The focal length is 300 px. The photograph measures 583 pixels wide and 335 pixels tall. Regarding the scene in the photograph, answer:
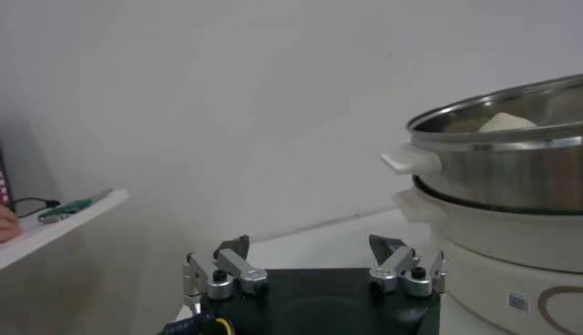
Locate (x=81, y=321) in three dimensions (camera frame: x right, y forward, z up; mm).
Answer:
(-553, 769, -393)

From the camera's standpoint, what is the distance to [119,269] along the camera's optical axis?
73.3 centimetres

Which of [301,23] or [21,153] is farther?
[21,153]

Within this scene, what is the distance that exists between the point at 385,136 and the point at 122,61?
57.5cm

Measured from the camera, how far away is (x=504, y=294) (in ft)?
0.95

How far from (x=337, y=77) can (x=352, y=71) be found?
0.03 m

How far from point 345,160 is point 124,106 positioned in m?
0.49

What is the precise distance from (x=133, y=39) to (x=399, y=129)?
583mm

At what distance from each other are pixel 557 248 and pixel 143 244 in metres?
0.76

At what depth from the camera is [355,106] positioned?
0.63 metres

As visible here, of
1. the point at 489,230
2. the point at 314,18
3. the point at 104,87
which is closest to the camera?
the point at 489,230

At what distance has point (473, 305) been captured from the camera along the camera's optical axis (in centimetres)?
33.0

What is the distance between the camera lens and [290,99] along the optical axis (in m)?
0.63

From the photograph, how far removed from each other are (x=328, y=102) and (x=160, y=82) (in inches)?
13.99

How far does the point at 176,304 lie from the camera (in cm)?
75.1

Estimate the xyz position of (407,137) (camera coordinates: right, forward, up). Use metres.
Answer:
(0.241, 0.636, 0.071)

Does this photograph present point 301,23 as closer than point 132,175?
Yes

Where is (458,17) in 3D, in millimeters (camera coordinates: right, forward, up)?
(321, 579, 298)

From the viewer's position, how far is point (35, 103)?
645 mm

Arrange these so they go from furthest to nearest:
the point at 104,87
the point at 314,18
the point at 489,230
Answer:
the point at 104,87
the point at 314,18
the point at 489,230

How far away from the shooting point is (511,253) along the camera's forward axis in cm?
27.3

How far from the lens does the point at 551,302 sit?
260 millimetres

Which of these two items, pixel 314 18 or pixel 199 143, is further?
pixel 199 143
